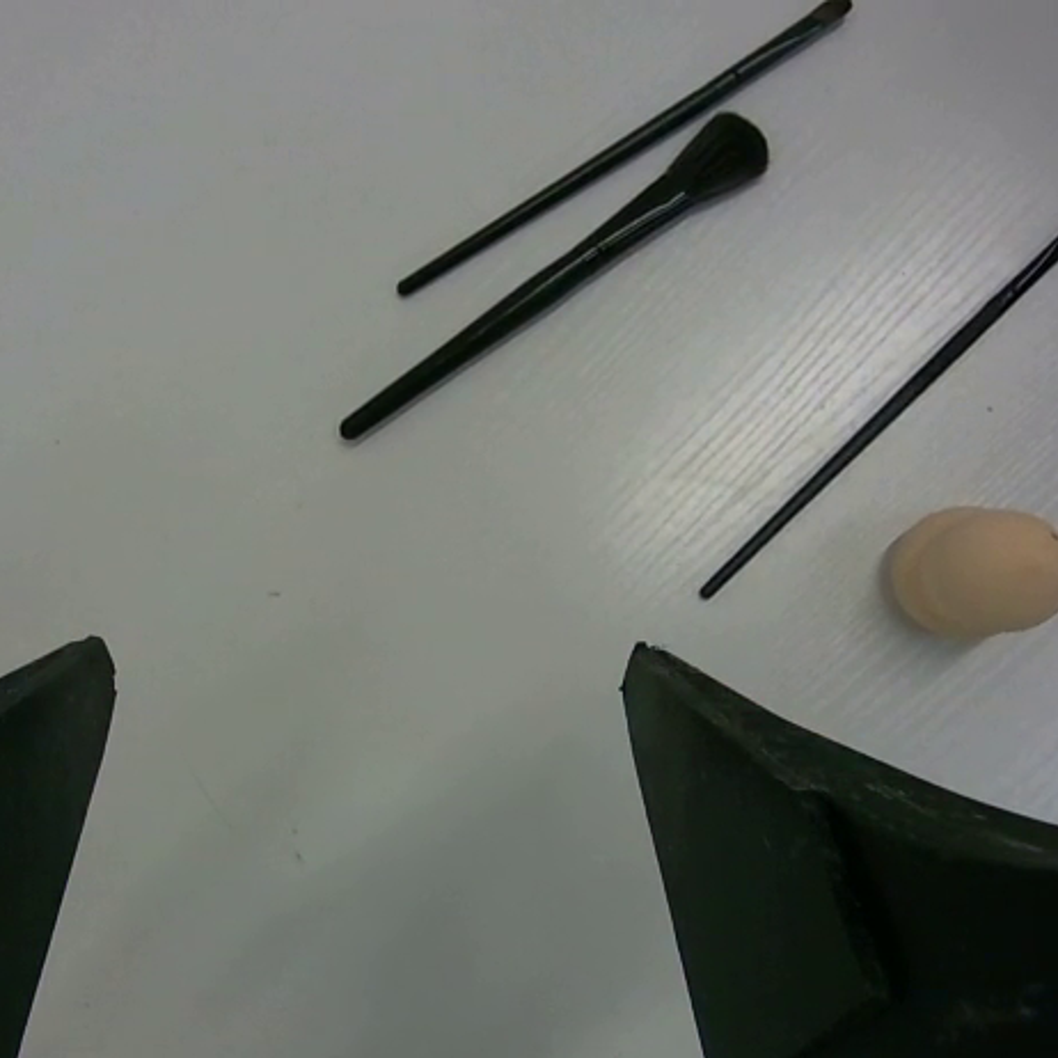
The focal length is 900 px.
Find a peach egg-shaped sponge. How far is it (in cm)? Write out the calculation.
Location: (976, 573)
Endpoints: (982, 509), (982, 637)
Apparent size = 637 − 509 = 128 px
Real size ≈ 3.5 cm
Depth = focal length × real size / apparent size = 900 × 3.5 / 128 = 24.6 cm
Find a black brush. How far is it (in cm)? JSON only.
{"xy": [727, 154], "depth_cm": 29.7}
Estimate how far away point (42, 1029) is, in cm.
33.1
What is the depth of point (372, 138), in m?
0.334
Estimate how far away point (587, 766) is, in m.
0.297
